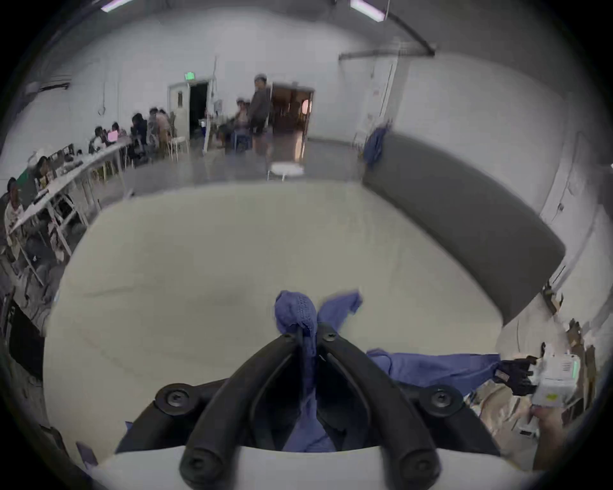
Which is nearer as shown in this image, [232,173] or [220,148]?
[232,173]

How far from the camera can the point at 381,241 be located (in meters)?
0.835

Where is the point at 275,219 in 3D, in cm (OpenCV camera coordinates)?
(-14.7, -11.8, 82.7)

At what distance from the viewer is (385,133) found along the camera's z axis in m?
1.096

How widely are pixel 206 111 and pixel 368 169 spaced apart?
6314 millimetres

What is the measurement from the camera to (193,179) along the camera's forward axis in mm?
2300

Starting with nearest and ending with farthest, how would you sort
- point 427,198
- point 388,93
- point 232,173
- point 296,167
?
point 427,198 → point 296,167 → point 232,173 → point 388,93

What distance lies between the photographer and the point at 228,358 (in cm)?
35.6

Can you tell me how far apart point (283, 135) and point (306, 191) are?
6.535 meters

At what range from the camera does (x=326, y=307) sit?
1.657 feet

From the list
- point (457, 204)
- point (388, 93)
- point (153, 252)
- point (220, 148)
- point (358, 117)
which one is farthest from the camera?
point (358, 117)

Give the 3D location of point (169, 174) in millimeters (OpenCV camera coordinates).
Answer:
(-2338, -1205, 2375)

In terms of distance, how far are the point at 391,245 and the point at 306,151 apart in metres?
4.758

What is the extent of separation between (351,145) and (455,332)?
8.779 metres

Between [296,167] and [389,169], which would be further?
[296,167]

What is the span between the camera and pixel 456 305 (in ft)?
1.910

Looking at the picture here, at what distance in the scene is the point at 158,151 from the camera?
295.7cm

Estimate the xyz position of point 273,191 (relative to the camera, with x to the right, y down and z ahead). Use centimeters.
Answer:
(-20.5, -32.8, 106.2)

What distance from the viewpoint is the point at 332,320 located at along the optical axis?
1.561 ft

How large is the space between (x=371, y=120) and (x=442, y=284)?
318.04 inches

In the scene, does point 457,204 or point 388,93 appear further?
point 388,93

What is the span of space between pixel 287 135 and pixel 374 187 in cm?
644.8

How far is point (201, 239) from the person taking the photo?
0.647 meters
